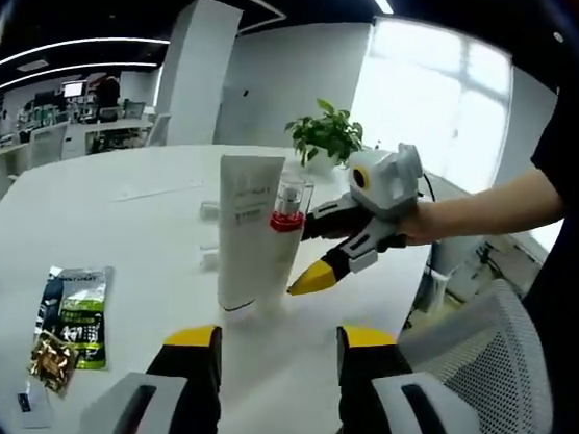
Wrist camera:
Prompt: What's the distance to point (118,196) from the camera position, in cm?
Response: Roughly 42.4 centimeters from the viewpoint.

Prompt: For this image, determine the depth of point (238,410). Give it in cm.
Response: I'd say 14.0 centimeters.

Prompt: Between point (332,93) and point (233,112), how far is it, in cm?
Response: Roughly 185.8 centimeters.

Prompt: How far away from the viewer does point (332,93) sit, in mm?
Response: I'd say 2424 millimeters.

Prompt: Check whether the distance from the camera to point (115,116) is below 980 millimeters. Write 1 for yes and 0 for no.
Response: 0

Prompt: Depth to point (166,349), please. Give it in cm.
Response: Point (166,349) sits about 6.9 centimeters away.

